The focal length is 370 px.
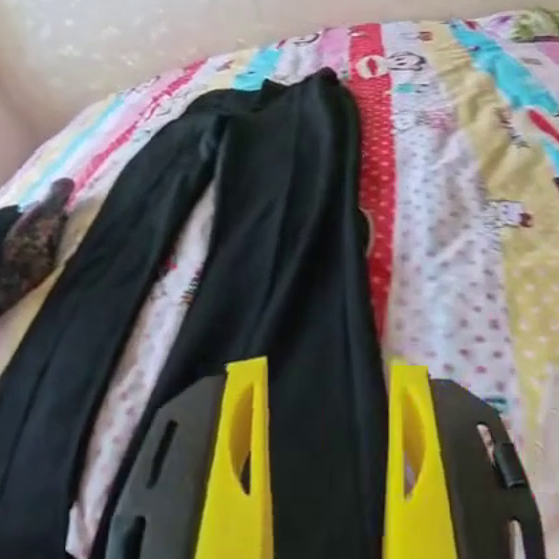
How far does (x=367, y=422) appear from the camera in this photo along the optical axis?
0.26 m

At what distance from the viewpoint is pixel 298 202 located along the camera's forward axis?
0.51 metres

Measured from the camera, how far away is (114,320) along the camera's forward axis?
0.46 m

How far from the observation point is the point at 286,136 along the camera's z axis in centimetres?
68.5

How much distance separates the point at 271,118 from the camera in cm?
77.4

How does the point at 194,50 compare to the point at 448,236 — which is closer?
the point at 448,236

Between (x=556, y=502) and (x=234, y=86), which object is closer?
(x=556, y=502)

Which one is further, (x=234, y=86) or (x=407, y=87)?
(x=234, y=86)

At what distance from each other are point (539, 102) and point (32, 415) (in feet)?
3.31

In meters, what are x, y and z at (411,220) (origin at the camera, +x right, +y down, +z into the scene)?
(0.155, -0.075, 0.434)

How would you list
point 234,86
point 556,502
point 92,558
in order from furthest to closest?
1. point 234,86
2. point 92,558
3. point 556,502

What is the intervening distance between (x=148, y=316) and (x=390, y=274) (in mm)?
296

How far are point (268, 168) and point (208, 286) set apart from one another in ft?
0.84

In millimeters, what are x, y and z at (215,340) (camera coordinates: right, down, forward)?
(-68, 62, 385)

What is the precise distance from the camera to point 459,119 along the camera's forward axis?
0.59 m

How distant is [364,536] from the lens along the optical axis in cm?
20.1

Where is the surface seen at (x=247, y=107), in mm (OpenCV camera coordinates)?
(-80, -407, 858)

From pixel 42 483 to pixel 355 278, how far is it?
0.39 m

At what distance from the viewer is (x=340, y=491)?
0.746ft

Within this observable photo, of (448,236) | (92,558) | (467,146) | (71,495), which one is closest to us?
(92,558)

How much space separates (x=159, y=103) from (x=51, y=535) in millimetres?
1297

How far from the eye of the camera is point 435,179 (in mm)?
472

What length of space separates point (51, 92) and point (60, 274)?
177.0cm
